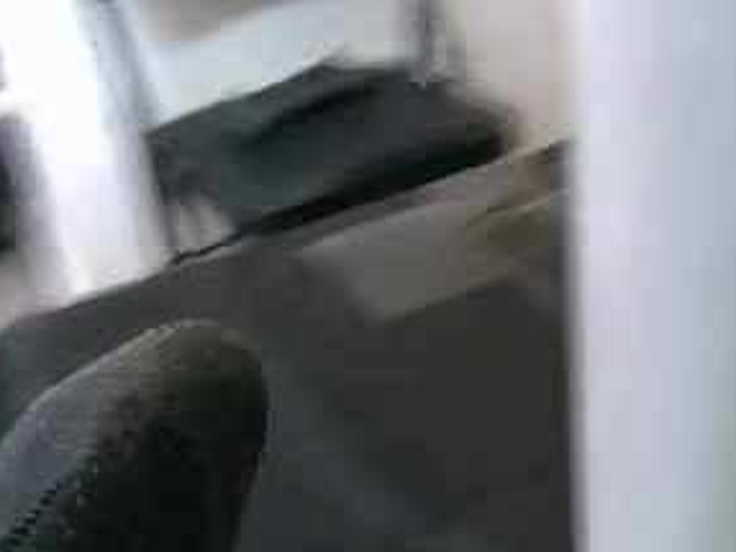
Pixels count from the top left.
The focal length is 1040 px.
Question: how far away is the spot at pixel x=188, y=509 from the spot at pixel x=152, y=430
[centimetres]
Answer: Approximately 0.6 centimetres.

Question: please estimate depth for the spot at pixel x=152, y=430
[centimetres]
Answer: Approximately 7.9 centimetres.

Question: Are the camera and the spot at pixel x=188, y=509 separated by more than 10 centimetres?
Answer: No.

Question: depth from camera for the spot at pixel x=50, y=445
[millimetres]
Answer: Approximately 76 millimetres.

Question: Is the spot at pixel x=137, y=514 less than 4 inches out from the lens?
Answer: Yes.

